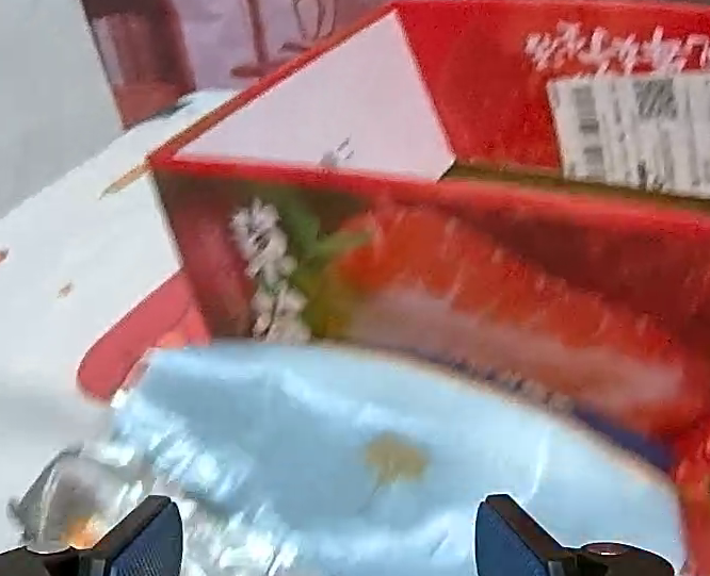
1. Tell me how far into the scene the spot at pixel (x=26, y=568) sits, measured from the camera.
3.3 inches.
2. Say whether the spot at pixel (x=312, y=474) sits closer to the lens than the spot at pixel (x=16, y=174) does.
Yes.
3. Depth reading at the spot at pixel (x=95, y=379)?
17.4 inches.
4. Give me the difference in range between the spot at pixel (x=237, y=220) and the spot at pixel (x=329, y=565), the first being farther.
5.2 inches.
